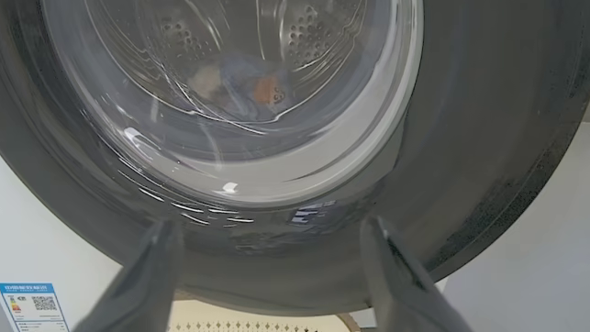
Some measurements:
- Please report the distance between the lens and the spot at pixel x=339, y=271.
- Its depth is about 35.5 cm.
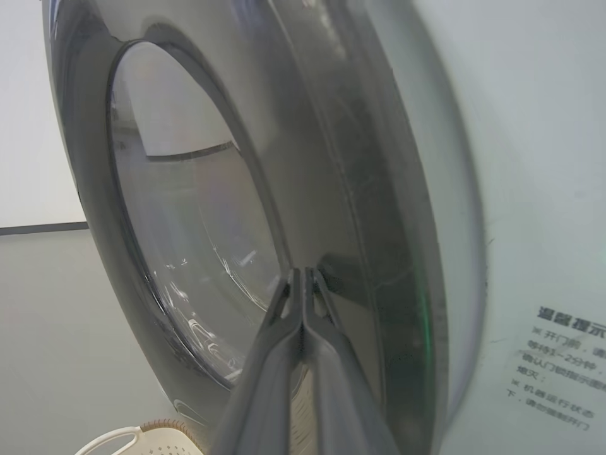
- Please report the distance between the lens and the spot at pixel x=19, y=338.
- Its depth is about 72.4 cm.
